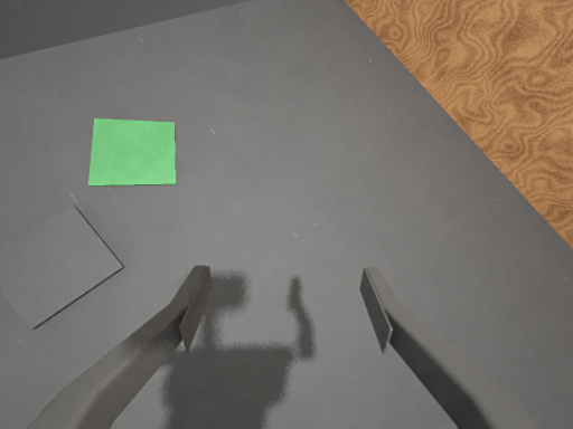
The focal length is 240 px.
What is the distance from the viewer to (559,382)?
35.0 cm

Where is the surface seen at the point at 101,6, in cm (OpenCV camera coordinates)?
(-84.8, -95.5, 112.1)

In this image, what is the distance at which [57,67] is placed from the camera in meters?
0.30

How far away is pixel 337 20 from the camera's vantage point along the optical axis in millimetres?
481

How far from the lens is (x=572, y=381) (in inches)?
14.05

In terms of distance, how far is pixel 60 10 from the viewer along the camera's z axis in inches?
41.69

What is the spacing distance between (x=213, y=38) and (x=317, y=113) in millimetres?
199

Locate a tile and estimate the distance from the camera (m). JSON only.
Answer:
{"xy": [132, 153], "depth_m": 0.289}

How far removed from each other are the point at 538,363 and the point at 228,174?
1.679 feet

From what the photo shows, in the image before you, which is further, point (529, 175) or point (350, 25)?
point (350, 25)

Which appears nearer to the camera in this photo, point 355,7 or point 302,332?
point 302,332

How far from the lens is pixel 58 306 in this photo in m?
0.22

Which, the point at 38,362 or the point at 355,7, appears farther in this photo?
the point at 355,7

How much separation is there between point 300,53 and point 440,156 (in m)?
0.31

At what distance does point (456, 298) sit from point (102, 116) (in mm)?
524

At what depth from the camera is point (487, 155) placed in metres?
0.47

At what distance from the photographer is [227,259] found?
0.28 m

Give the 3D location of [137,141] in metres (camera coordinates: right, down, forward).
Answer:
(-0.180, -0.088, 0.295)
